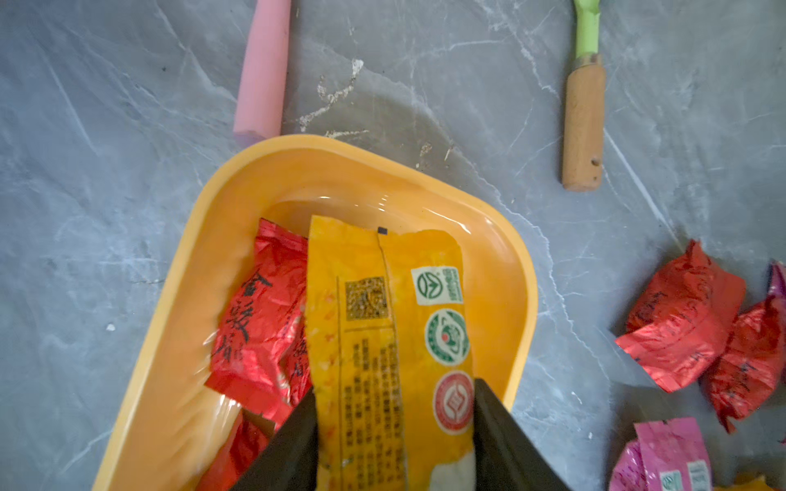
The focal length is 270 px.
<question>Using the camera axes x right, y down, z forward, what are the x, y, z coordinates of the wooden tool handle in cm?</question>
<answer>13.0, -6.2, 18.9</answer>
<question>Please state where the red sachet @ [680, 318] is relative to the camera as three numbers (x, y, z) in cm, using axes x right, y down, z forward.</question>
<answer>20.0, 5.2, 19.1</answer>
